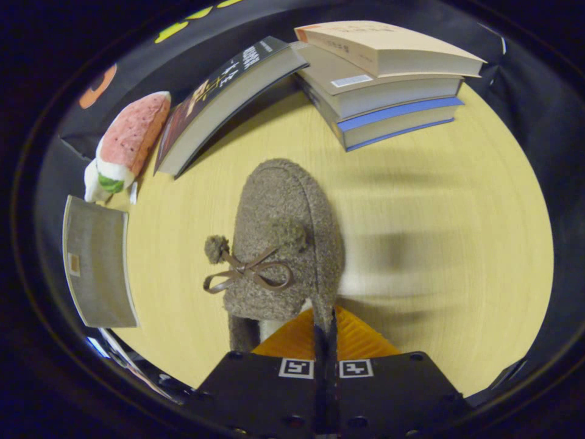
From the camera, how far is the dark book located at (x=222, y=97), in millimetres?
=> about 172 millimetres
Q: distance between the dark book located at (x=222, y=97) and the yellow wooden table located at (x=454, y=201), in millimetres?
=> about 289 millimetres
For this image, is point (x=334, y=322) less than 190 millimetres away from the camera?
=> yep
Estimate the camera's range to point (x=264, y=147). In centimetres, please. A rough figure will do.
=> about 24 centimetres
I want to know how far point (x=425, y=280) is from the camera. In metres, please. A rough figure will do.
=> about 0.14 metres
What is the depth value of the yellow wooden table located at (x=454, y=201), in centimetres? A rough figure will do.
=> about 15 centimetres
